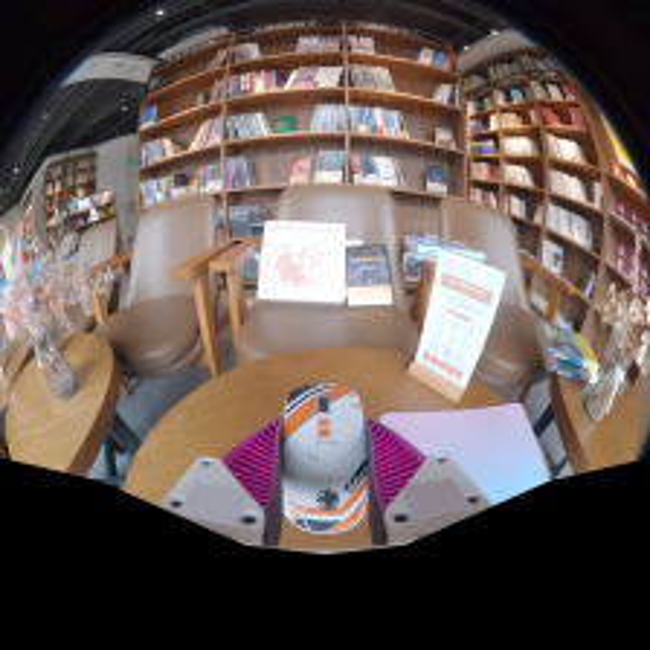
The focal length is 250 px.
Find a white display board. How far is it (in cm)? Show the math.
Position in the image: (303, 262)
Endpoints: (259, 262), (343, 262)
Size in the image = 343 − 259 = 84 px
True size ≈ 28.5 cm
Distance = focal length × true size ÷ size in the image = 250 × 28.5 ÷ 84 = 84.8 cm
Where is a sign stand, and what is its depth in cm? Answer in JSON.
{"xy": [457, 320], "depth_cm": 32.8}
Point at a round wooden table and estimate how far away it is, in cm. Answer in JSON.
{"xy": [204, 422], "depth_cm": 31.3}
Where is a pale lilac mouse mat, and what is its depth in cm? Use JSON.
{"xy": [480, 451], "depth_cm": 26.2}
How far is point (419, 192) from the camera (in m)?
1.533
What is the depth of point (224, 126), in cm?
122.2
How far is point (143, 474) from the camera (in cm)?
21.7
